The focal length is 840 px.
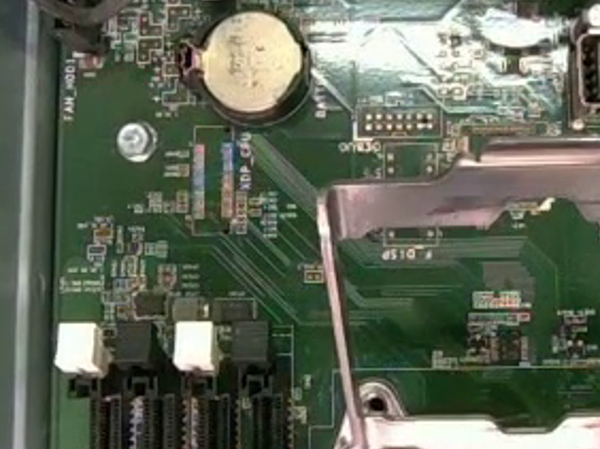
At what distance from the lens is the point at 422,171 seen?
16.4 cm

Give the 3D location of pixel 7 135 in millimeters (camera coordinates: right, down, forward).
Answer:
(-53, -16, 167)

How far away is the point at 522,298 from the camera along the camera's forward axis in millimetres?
157

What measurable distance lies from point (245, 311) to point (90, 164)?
0.043 meters

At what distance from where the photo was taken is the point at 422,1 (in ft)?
0.551

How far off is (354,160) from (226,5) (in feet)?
0.135

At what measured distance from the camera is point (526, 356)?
0.155 meters

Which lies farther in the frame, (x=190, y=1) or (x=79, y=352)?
(x=190, y=1)

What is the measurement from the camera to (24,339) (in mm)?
168

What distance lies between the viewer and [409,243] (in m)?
0.162

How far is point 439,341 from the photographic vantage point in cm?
15.9

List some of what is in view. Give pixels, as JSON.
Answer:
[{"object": "cover", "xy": [545, 158]}]

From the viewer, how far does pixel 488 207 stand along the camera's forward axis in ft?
0.508

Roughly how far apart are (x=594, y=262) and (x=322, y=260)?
53mm

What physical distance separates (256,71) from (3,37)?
46mm

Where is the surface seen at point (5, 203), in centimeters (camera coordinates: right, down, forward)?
(-5.3, -0.4, 16.5)
